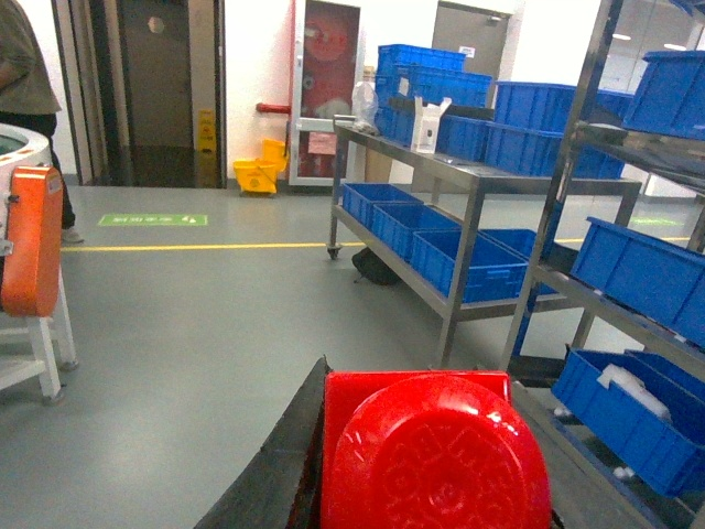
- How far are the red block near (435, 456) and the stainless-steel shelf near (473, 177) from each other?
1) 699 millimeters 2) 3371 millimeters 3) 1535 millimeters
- 3
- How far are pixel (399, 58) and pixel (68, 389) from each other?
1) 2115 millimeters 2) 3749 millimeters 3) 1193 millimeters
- 1
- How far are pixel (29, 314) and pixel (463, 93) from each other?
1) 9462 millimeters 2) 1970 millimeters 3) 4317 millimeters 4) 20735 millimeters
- 2
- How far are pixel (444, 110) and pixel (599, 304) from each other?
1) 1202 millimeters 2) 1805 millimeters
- 1
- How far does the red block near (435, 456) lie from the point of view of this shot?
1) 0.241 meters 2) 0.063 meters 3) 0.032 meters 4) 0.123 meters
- 2
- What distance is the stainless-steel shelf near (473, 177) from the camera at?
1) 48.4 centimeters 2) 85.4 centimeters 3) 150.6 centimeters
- 3
